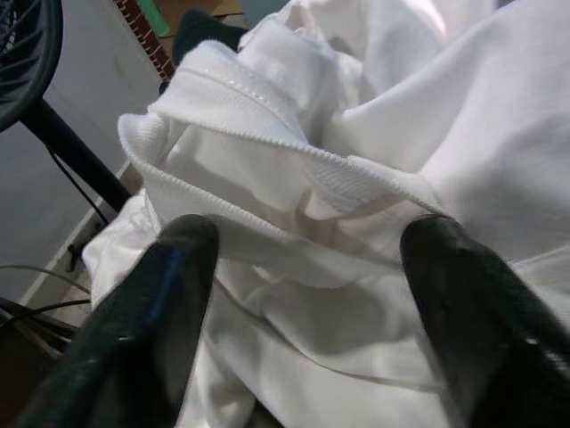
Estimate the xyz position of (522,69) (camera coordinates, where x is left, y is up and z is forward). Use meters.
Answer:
(-0.057, 0.035, 0.088)

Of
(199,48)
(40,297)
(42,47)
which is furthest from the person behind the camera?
(40,297)

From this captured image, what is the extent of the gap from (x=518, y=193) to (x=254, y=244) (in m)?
0.071

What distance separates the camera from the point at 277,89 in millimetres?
112

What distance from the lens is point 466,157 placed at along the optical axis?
95 millimetres

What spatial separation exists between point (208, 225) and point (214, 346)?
64 millimetres

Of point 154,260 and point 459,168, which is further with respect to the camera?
point 459,168

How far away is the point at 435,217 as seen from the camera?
0.294 feet

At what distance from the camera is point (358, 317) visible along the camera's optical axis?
4.79 inches

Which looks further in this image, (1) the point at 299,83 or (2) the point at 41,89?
(2) the point at 41,89

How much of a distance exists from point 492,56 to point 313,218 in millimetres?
64

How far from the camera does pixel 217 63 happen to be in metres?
0.109

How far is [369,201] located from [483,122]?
0.036 meters

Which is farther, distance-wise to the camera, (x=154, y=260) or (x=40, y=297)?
(x=40, y=297)

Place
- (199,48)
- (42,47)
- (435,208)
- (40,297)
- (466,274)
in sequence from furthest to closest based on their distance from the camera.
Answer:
1. (40,297)
2. (42,47)
3. (199,48)
4. (435,208)
5. (466,274)

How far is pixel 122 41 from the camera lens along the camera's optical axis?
3.390ft

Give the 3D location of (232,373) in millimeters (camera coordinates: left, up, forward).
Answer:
(21, -61, 137)

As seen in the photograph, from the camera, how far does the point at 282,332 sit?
130 millimetres

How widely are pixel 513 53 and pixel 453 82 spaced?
0.58 inches

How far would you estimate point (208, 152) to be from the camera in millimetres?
112

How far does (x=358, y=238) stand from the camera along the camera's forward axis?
0.107m

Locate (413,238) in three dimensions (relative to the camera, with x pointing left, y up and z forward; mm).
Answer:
(-32, -7, 91)

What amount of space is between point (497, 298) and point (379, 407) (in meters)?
0.072
